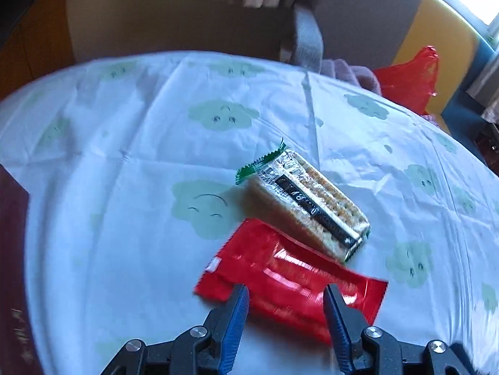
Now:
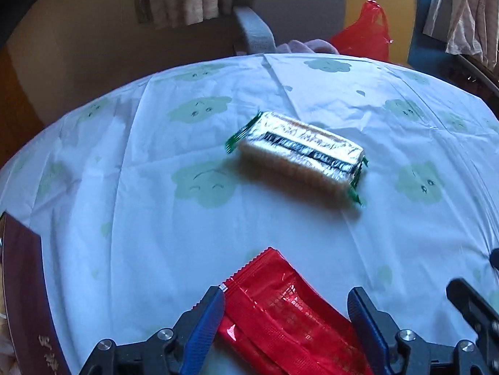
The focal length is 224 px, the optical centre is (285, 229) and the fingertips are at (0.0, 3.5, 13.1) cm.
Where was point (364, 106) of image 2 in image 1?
[386, 166]
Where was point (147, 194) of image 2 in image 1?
[145, 197]
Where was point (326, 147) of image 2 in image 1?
[335, 211]
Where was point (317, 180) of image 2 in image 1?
[315, 245]
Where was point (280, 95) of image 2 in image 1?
[308, 127]
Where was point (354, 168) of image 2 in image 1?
[354, 243]
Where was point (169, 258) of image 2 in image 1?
[151, 277]
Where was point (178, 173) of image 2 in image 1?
[180, 185]
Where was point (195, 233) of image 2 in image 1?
[182, 261]
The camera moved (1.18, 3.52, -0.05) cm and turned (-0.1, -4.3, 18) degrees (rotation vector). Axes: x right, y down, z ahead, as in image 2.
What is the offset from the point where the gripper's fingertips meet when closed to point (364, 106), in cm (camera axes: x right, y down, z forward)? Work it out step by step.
Same point in image 1: (386, 166)
Lens distortion: too large to triangulate
Estimated depth ≈ 21.4 cm
Right of the camera ≈ 8.9 cm
Down from the camera ≈ -13.8 cm
From the fingertips = (right, down, depth) - fingertips = (8.9, -13.8, 21.4) - (0.0, 3.5, 13.1) = (8.9, -17.3, 8.3) cm
Between the fingers? no
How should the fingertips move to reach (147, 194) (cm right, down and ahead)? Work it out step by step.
Same point in image 1: (145, 197)
Lens distortion: too large to triangulate
Estimated depth ≈ 14.8 cm
Right of the camera ≈ -10.7 cm
Down from the camera ≈ -2.7 cm
From the fingertips = (right, down, depth) - fingertips = (-10.7, -2.7, 14.8) - (0.0, 3.5, 13.1) = (-10.7, -6.2, 1.7) cm
Between the fingers? no
